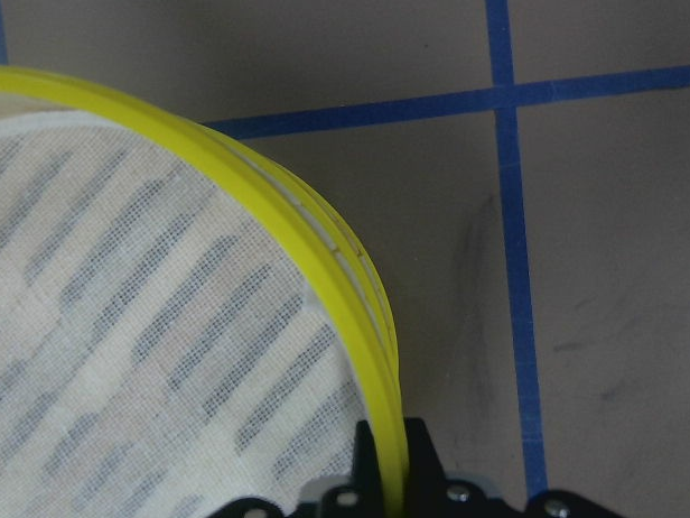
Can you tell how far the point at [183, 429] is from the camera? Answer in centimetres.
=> 16.4 centimetres
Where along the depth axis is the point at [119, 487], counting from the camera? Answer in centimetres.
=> 16.7 centimetres
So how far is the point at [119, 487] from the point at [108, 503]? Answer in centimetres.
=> 0.7 centimetres
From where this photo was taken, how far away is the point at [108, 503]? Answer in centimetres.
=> 16.7 centimetres
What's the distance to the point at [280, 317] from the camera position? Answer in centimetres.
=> 15.5 centimetres
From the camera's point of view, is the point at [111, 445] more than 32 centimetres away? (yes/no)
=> No
